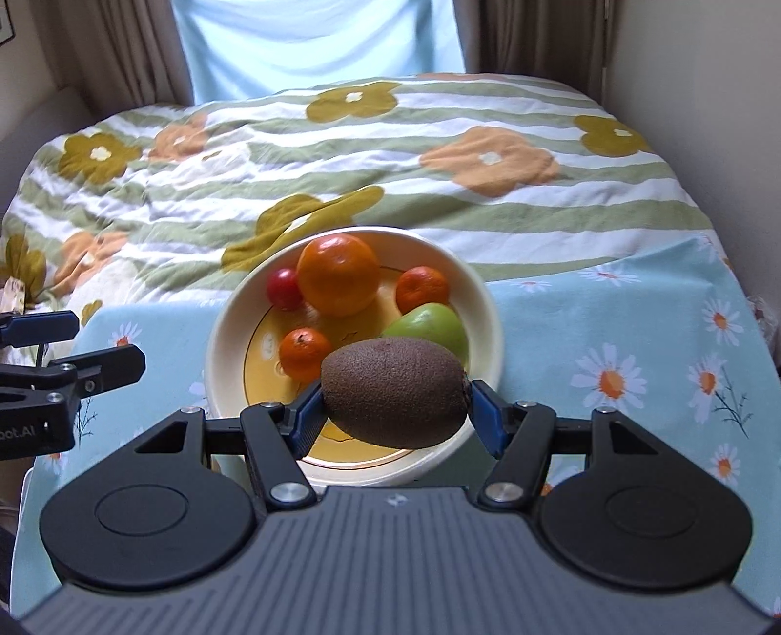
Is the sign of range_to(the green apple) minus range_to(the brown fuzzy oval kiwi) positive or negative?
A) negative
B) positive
B)
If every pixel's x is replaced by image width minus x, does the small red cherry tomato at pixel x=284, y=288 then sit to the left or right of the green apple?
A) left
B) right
B)
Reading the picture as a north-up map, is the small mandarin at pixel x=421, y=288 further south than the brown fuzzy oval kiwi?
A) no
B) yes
A)
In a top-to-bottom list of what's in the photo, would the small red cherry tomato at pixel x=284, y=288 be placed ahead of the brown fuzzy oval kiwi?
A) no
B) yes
B)
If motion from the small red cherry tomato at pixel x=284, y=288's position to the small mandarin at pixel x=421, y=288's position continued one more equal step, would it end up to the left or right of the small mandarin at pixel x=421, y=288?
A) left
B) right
B)
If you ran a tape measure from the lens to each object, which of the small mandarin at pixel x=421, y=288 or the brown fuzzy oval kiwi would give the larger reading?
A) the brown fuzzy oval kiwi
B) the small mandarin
B)
